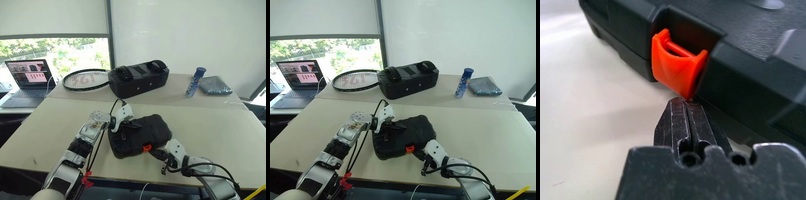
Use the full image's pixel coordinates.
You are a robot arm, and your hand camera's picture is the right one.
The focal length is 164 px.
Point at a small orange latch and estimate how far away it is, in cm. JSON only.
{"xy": [677, 71], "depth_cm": 8.1}
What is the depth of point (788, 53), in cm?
6.2
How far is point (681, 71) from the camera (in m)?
0.080
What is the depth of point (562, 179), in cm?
9.0
